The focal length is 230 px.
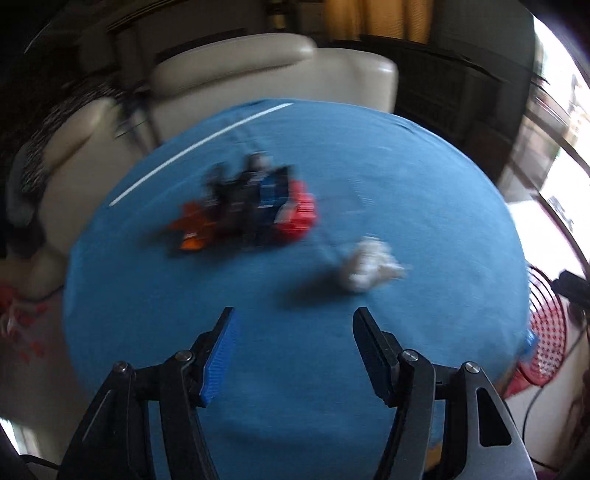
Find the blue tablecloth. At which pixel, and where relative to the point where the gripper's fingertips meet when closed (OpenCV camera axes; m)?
(405, 166), offset (0.208, -0.198, 0.235)

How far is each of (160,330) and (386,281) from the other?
0.26 m

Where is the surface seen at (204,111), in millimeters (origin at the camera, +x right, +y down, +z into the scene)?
(-292, -456, 584)

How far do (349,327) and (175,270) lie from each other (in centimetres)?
22.0

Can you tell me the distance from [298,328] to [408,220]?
0.21 meters

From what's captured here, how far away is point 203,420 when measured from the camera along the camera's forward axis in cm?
15.7

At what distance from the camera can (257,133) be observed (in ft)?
1.58

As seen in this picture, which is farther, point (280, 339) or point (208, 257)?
point (208, 257)

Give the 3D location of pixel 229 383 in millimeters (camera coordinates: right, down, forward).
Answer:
(-61, 121, 181)

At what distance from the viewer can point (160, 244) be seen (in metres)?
0.29

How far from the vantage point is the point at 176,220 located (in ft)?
0.95

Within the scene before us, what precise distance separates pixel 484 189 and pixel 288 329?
45.3 cm

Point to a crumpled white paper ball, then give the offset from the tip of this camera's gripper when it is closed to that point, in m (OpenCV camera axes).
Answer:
(368, 267), offset (0.068, -0.022, 0.069)

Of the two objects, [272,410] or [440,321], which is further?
[440,321]

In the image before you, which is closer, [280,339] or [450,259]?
[280,339]

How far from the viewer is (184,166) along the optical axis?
0.42 m

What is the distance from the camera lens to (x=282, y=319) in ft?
0.71

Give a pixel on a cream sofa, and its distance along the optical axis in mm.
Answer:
[257, 74], 549 mm

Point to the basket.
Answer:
[545, 332]

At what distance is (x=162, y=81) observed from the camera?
0.44 metres

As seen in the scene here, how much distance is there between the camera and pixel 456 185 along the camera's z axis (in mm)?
329
